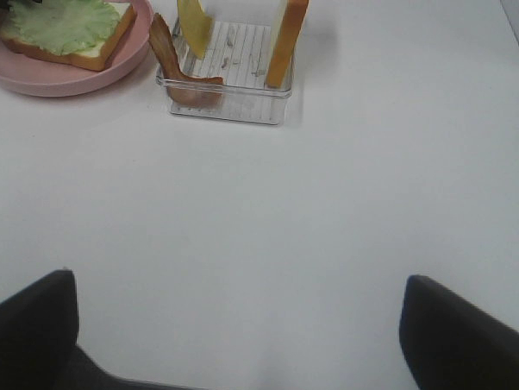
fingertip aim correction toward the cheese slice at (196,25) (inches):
left by 1.8, up by 2.9
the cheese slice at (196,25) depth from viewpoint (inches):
19.7
